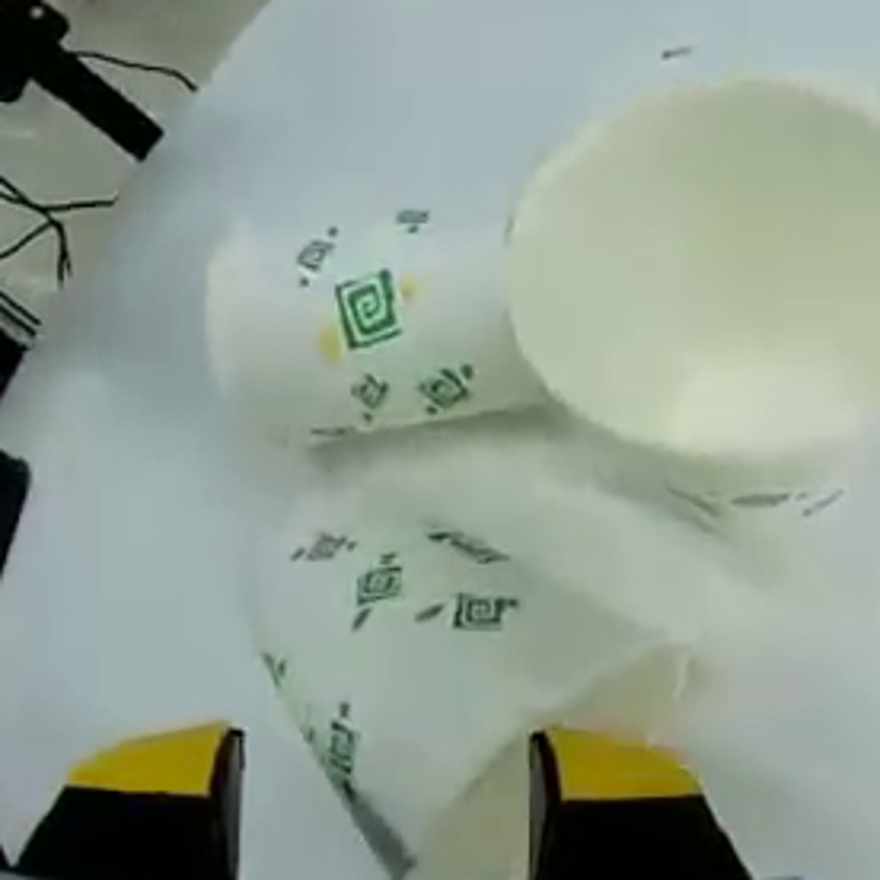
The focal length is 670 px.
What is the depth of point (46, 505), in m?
0.323
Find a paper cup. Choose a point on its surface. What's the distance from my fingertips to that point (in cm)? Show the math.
Where the fingertips would meet: pixel (437, 683), depth ~ 12.8 cm
Paper cup: pixel (365, 326), depth ~ 16.3 cm
Forward = object depth - fingertip depth = 16.3 - 12.8 = 3.5 cm
Right of the fingertips ~ -1.5 cm
Down from the fingertips ~ -7.6 cm
Straight-line distance = sqrt(forward**2 + right**2 + down**2) = sqrt(3.5**2 + (-1.5)**2 + (-7.6)**2) = 8.5 cm
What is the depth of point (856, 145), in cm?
8.5
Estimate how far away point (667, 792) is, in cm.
7.9
